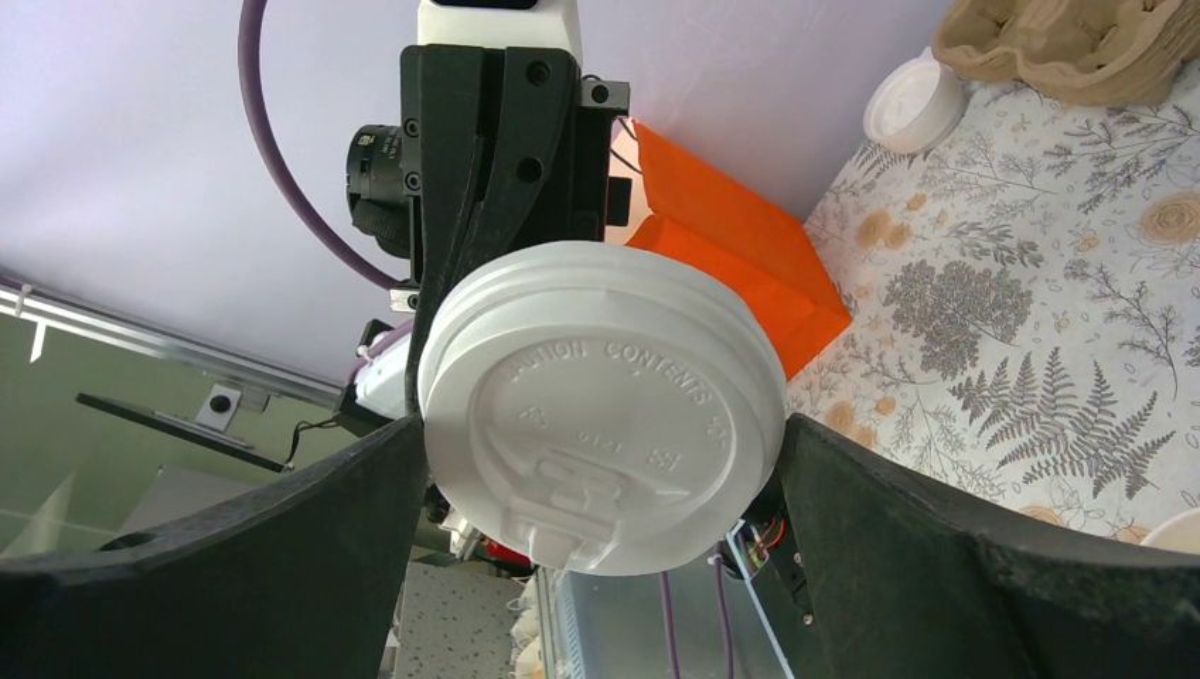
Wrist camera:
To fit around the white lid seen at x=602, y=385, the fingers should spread 0.08 m.
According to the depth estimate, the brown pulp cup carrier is 0.48 m from the camera.
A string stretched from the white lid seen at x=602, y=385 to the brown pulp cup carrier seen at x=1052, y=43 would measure 0.56 m.
